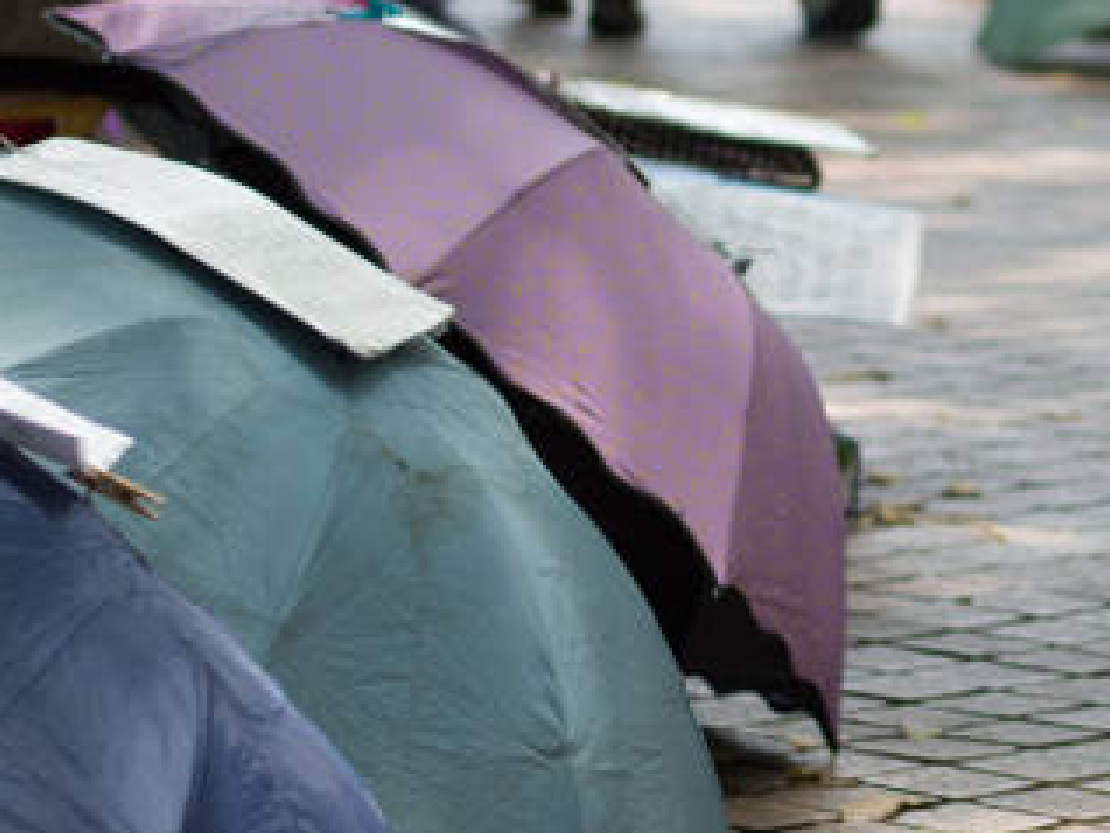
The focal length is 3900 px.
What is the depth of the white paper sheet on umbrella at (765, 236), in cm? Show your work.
Endpoints: (649, 184), (924, 237)
Physical span ≈ 38.6 cm
Span in the image = √((924 - 649)² + (237 - 184)²) = 280 px
Depth = focal length · physical span / span in the image = 3900 · 38.6 / 280 = 537.6 cm
